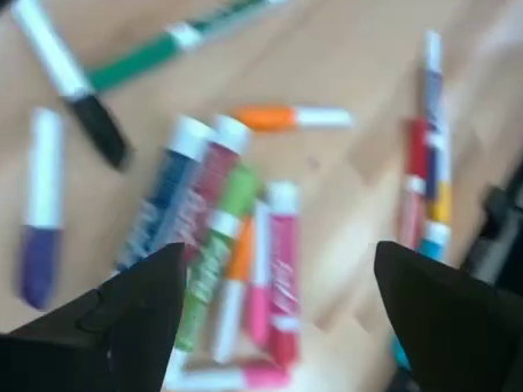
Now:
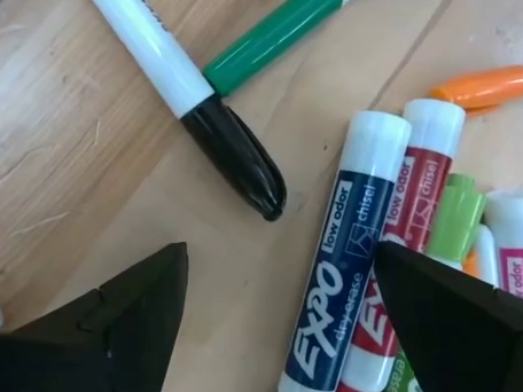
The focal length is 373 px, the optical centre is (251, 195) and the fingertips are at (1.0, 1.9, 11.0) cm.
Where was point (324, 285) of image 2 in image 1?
[144, 215]
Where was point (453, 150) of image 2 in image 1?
[239, 150]
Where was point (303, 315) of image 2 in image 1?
[128, 230]
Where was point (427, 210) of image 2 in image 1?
[218, 181]
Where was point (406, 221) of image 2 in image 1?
[205, 186]
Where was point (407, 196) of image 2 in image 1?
[211, 172]
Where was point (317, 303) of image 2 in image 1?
[138, 222]
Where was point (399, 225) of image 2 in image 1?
[203, 188]
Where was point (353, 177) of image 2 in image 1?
[171, 153]
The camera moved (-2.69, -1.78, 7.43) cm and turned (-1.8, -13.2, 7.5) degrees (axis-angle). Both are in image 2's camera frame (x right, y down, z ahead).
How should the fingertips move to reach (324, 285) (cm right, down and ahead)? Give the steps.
In image 1: (144, 215)
Lens distortion: small
Without the rotation = (144, 215) rotated by (1.8, 13.2, -7.5) degrees = (235, 210)
Parallax in x = 235 − 324 = -89 px
Pixels from centre = 235 − 251 = -16 px
Depth = (focal length × move right − pixels from centre × move ahead) ÷ parallax = (373 × (-2.69) − (-16) × 7.43) ÷ (-89) = (-1003.37 − (-118.88)) ÷ (-89) = -884.49 ÷ (-89) = 9.9 cm
Right of the camera = (x − centre x) × depth ÷ focal length = (324 − 251) × 9.9 ÷ 373 = 1.9 cm
Down from the camera = (y − centre y) × depth ÷ focal length = (285 − 195) × 9.9 ÷ 373 = 2.4 cm
Offset = (right, down, depth) − fingertips = (1.9, 2.4, 9.9) − (1.0, 1.9, 11.0) = (0.9, 0.5, -1.1) cm
Between the fingers? yes
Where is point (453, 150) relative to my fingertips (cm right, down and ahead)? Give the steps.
In image 1: (239, 150)
Lens distortion: small
Without the rotation = (239, 150) rotated by (1.8, 13.2, -7.5) degrees = (319, 133)
Parallax in x = 319 − 453 = -134 px
Pixels from centre = 319 − 251 = 68 px
Depth = (focal length × move right − pixels from centre × move ahead) ÷ parallax = (373 × (-2.69) − 68 × 7.43) ÷ (-134) = (-1003.37 − 505.24) ÷ (-134) = -1508.61 ÷ (-134) = 11.3 cm
Right of the camera = (x − centre x) × depth ÷ focal length = (453 − 251) × 11.3 ÷ 373 = 6.1 cm
Down from the camera = (y − centre y) × depth ÷ focal length = (150 − 195) × 11.3 ÷ 373 = -1.4 cm
Offset = (right, down, depth) − fingertips = (6.1, -1.4, 11.3) − (1.0, 1.9, 11.0) = (5.1, -3.3, 0.3) cm
Between the fingers? no
